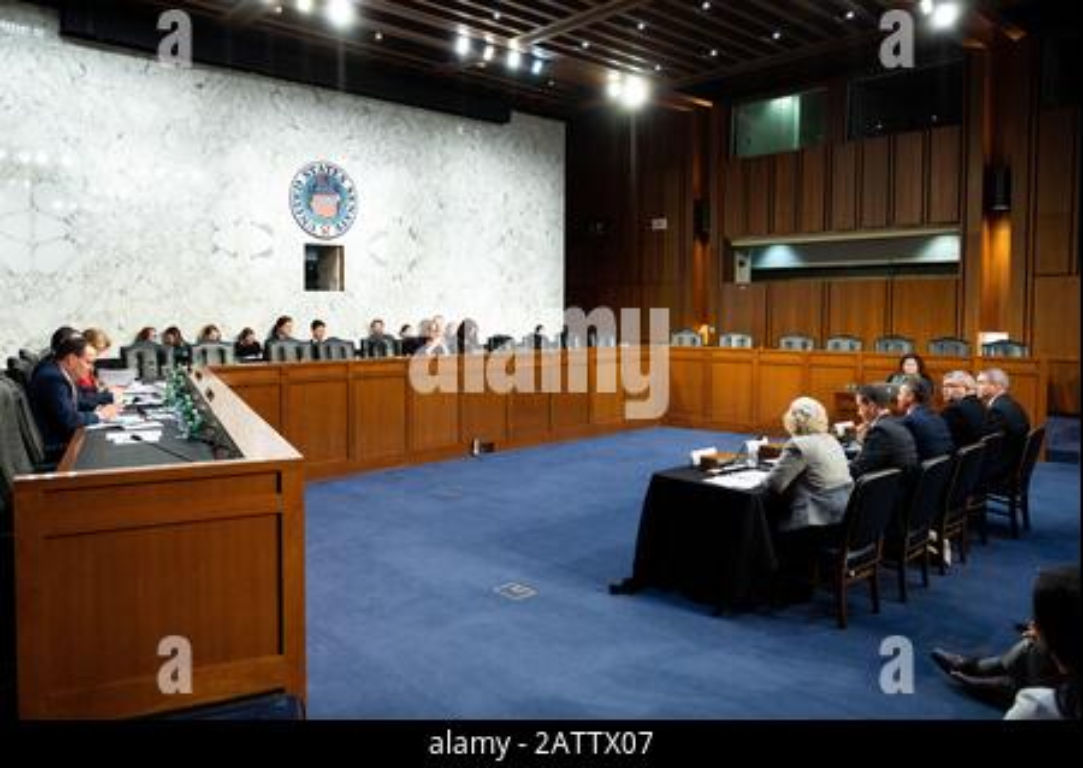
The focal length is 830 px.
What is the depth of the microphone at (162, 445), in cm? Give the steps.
Edge pixels: (134, 434), (192, 461)
True span parallel to the image plane ~ 29.9 cm
Span in the image = sqrt((192 - 134)**2 + (461 - 434)**2) = 64 px
Depth = focal length * true span / span in the image = 830 * 29.9 / 64 = 387.8 cm
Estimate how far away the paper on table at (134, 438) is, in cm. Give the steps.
Edge pixels: (105, 438), (161, 436)
True span parallel to the image plane ~ 28.3 cm
Span in the image = sqrt((161 - 105)**2 + (438 - 436)**2) = 56 px
Depth = focal length * true span / span in the image = 830 * 28.3 / 56 = 419.4 cm
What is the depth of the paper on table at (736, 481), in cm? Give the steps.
Edge pixels: (705, 482), (768, 472)
True span parallel to the image plane ~ 33.1 cm
Span in the image = sqrt((768 - 705)**2 + (482 - 472)**2) = 64 px
Depth = focal length * true span / span in the image = 830 * 33.1 / 64 = 429.3 cm
